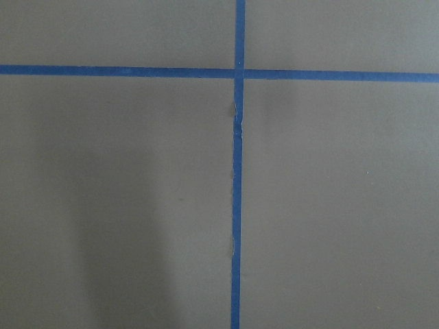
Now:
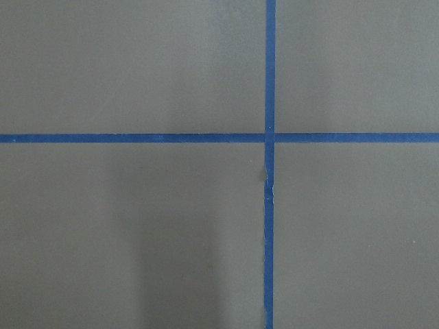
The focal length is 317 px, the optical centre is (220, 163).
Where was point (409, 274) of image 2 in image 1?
[362, 202]
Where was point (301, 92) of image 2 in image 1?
[270, 29]
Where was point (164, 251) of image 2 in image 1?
[134, 186]
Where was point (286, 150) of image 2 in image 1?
[255, 86]
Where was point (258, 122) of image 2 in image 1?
[227, 57]
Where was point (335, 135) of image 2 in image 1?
[301, 72]
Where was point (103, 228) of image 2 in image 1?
[70, 165]
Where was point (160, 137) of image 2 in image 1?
[128, 71]
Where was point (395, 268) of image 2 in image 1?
[350, 197]
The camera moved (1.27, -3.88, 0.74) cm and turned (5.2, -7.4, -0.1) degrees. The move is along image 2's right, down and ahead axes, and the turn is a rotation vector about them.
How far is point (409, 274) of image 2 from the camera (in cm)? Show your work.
In image 1: (362, 202)
Lens distortion: small
Without the rotation = (362, 202) rotated by (-5.2, 7.4, 0.1) degrees = (417, 236)
Shift in y = 236 - 274 = -38 px
Pixels from centre = 236 - 163 = 73 px
Depth = (focal length × move down - pixels from centre × move ahead) / shift = (317 × (-3.88) - 73 × 0.74) / (-38) = (-1229.96 - 54.02) / (-38) = -1283.98 / (-38) = 33.8 cm
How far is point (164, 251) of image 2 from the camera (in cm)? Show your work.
In image 1: (134, 186)
Lens distortion: small
Without the rotation = (134, 186) rotated by (-5.2, 7.4, 0.1) degrees = (176, 214)
Shift in y = 214 - 251 = -37 px
Pixels from centre = 214 - 163 = 51 px
Depth = (focal length × move down - pixels from centre × move ahead) / shift = (317 × (-3.88) - 51 × 0.74) / (-37) = (-1229.96 - 37.74) / (-37) = -1267.7 / (-37) = 34.3 cm
